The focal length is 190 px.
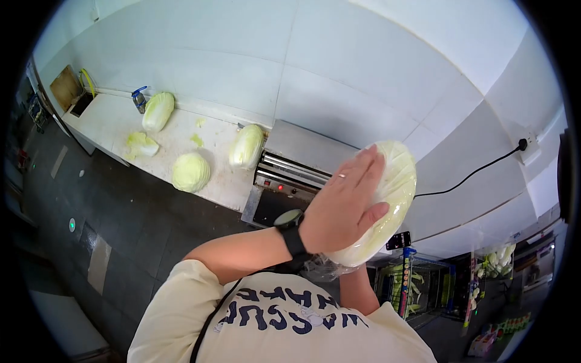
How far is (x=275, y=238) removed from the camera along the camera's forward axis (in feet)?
0.806

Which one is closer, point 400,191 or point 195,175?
point 400,191

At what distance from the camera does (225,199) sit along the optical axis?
2.486ft

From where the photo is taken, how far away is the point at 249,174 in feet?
2.621

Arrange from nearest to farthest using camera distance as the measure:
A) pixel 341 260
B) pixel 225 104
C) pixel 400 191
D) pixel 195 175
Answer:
pixel 400 191 → pixel 341 260 → pixel 195 175 → pixel 225 104

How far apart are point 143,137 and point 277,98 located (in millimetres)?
782

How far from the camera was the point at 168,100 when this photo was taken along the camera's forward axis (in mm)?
820

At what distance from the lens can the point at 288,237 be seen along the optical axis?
240mm

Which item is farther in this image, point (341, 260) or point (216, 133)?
point (216, 133)

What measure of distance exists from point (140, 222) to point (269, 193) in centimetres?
149.5

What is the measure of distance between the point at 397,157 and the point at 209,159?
79.2cm

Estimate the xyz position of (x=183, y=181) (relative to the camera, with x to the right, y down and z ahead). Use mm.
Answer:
(-435, 21, 679)

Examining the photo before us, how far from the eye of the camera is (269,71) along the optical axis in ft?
2.519

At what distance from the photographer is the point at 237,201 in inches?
30.19

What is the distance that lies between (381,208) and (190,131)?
3.137 ft

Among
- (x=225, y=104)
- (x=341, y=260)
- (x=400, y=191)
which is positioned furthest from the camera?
(x=225, y=104)

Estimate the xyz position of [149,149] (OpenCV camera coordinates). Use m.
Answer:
(-0.734, -0.143, 0.769)

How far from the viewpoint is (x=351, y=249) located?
0.856 feet

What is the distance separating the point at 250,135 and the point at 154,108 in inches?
22.88

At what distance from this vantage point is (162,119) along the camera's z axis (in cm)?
80.9

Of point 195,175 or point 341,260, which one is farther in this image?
point 195,175

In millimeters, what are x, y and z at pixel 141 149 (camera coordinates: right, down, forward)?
(-794, -145, 766)

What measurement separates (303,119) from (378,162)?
2.021ft
